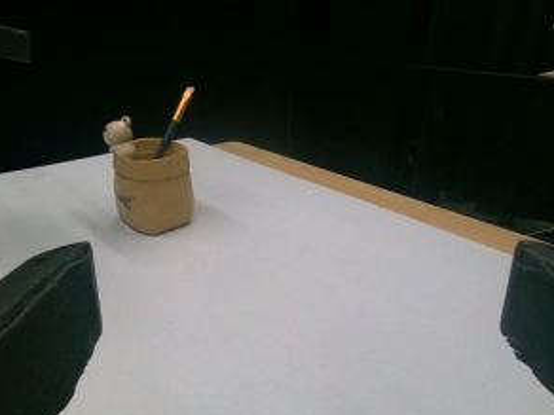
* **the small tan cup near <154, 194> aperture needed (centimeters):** 7.4
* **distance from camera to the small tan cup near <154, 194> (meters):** 0.388
